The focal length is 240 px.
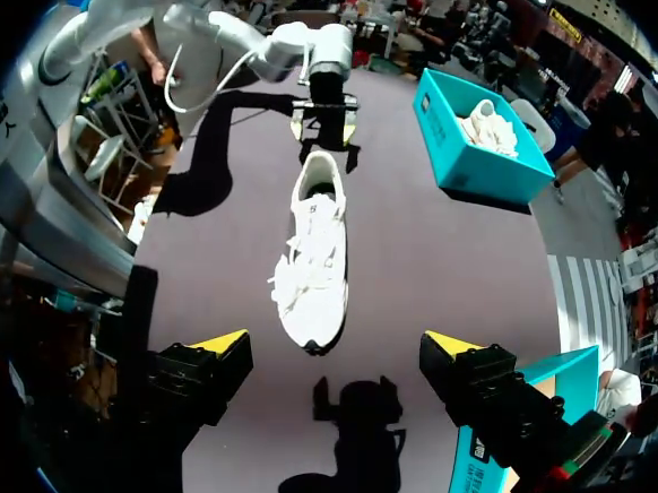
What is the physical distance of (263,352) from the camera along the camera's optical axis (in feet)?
1.088

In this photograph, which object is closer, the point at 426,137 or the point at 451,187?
the point at 451,187

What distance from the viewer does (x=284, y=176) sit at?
0.473m

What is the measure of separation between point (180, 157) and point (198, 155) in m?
0.058

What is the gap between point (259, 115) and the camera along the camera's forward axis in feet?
1.859

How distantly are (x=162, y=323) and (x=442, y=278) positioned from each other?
514 mm

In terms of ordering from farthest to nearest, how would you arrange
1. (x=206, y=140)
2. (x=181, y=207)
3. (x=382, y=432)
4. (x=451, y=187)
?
1. (x=206, y=140)
2. (x=451, y=187)
3. (x=181, y=207)
4. (x=382, y=432)

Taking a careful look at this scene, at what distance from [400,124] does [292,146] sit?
0.308 metres

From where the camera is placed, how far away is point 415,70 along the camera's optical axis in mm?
2158

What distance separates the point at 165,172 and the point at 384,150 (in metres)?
1.704

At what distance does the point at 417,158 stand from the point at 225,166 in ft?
1.479

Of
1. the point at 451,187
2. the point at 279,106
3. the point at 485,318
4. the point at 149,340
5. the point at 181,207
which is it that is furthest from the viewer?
the point at 279,106

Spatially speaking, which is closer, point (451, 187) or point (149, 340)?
point (149, 340)

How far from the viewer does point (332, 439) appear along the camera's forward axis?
0.908 ft

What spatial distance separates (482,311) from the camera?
0.371 meters

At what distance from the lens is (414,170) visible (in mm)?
503

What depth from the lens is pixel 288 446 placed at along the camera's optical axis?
0.267 m

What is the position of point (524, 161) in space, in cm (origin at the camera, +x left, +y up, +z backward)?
(-54.3, 24.3, -46.9)

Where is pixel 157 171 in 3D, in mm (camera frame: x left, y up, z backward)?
(1353, 592, -1453)

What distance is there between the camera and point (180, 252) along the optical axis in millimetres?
390

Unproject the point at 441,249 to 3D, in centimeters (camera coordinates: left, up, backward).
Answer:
(-21.5, -0.5, -42.1)

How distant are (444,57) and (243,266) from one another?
10.454ft

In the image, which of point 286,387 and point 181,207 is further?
point 181,207
